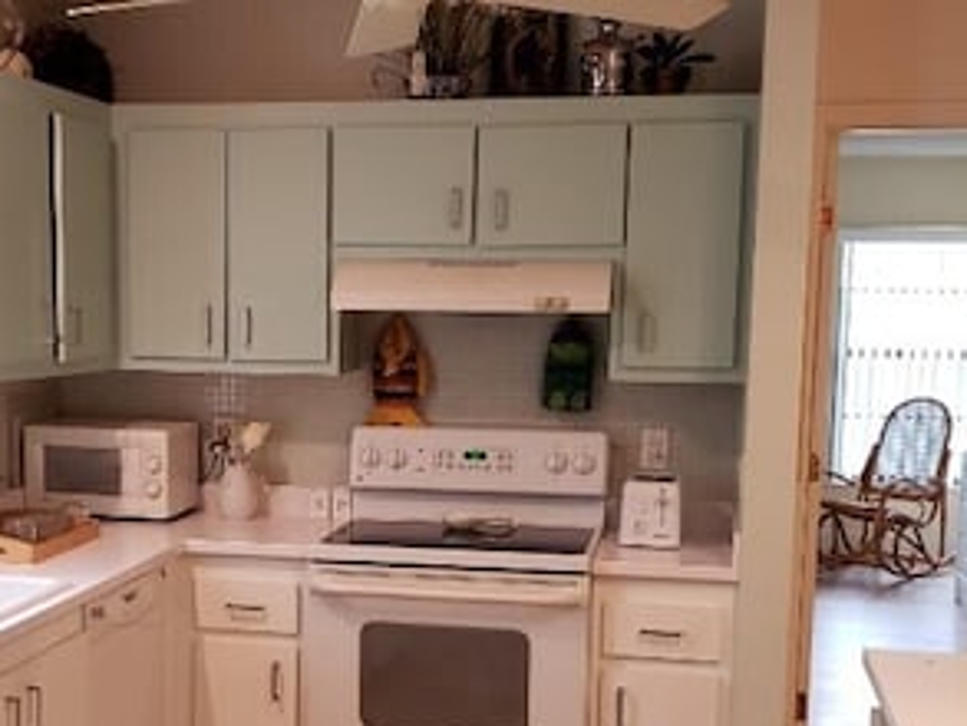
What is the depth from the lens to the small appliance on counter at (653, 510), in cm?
425.4
